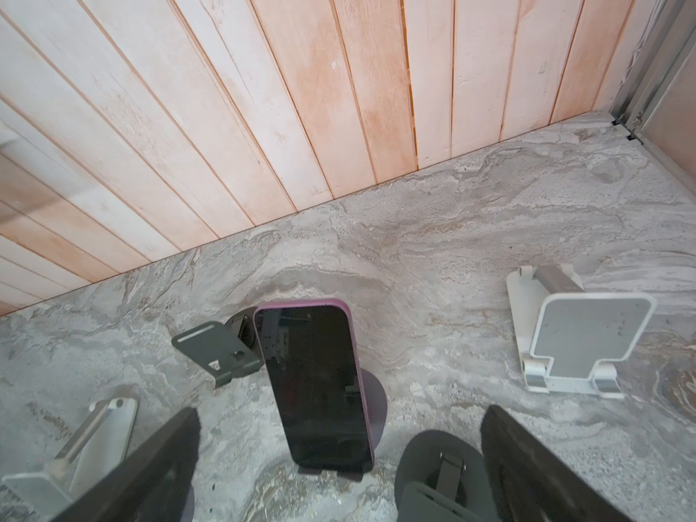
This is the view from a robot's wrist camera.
Q: which is deeper the phone seen at column 317, row 385 or point column 496, row 162
A: point column 496, row 162
Q: Find the distance between the white stand seen at column 584, row 333 and the camera. (in millimetres) A rough figure will do. Digits only.
A: 224
Q: For this image, determine the depth of point column 212, row 27. (in millimetres) A rough figure will do. Digits only.
A: 278
Q: How far away from the viewer does point column 383, row 400 sit? (in millimetres) A rough figure will do. Digits only.
A: 300
Q: Point column 629, row 41 or point column 442, row 502, which one's closer?
A: point column 442, row 502
Q: I'd like to know which is nearer the camera: point column 559, row 154 or point column 399, row 406.
A: point column 399, row 406
Q: Tell me the distance between the phone seen at column 317, row 385 and the white stand seen at column 584, row 333. (in millimetres) A rough figure will do. Digits only.
A: 203
